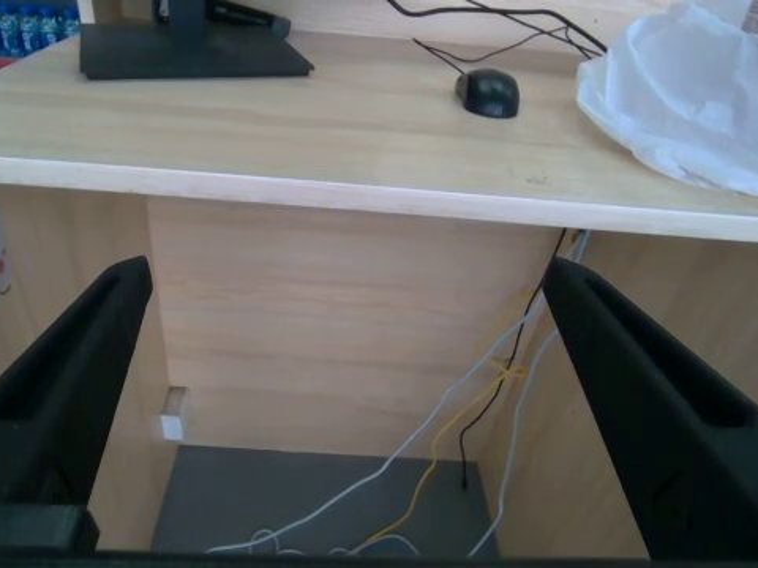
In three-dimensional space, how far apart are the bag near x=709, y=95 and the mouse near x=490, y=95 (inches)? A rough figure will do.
6in
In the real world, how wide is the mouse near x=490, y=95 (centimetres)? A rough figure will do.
5cm
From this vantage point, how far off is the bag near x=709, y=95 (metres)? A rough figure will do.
0.35m
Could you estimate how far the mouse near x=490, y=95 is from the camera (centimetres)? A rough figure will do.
46cm
